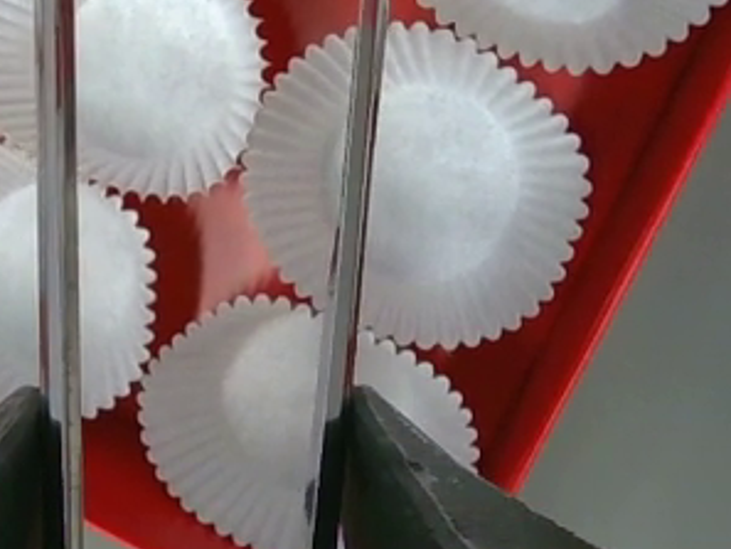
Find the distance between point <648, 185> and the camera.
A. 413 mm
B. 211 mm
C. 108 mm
B
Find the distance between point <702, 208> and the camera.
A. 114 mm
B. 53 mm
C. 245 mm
C
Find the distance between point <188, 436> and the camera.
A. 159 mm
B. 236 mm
B
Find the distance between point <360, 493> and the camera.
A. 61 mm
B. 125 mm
B
